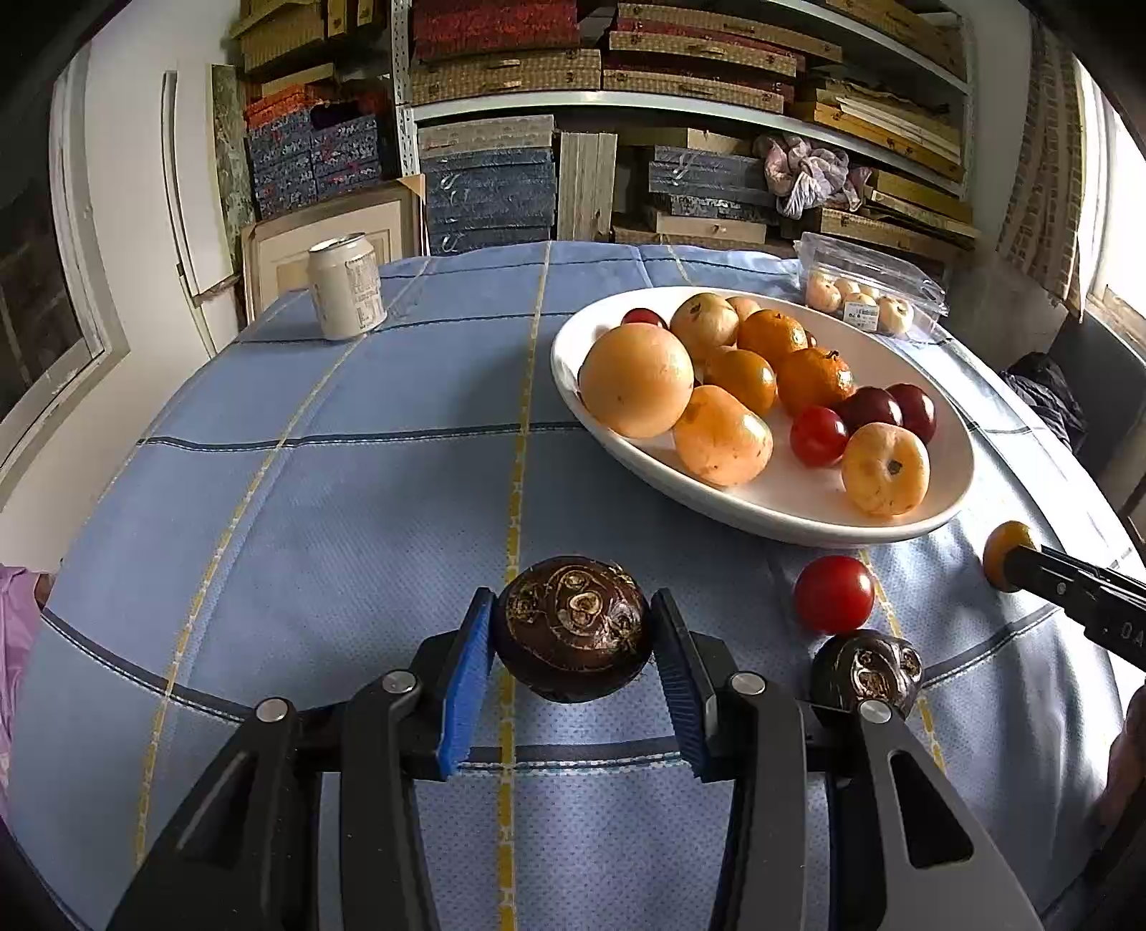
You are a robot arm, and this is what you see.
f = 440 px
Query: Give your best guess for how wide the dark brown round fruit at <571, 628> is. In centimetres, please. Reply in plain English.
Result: From the image, the width of the dark brown round fruit at <571, 628> is estimated at 4.0 centimetres.
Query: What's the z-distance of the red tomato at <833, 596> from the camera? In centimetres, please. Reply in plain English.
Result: The depth of the red tomato at <833, 596> is 13.4 centimetres.
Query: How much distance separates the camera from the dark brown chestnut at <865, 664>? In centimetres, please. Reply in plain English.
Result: Looking through the camera, the dark brown chestnut at <865, 664> is about 11.5 centimetres away.
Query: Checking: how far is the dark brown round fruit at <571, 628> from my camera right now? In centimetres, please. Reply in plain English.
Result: The distance between the lens and the dark brown round fruit at <571, 628> is 10.3 centimetres.
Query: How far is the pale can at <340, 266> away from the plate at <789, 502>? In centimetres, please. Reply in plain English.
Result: The Euclidean distance from the pale can at <340, 266> to the plate at <789, 502> measures 36.3 centimetres.
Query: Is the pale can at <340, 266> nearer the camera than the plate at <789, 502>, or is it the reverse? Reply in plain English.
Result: In the comparison between the pale can at <340, 266> and the plate at <789, 502>, the closer to the camera is the plate.
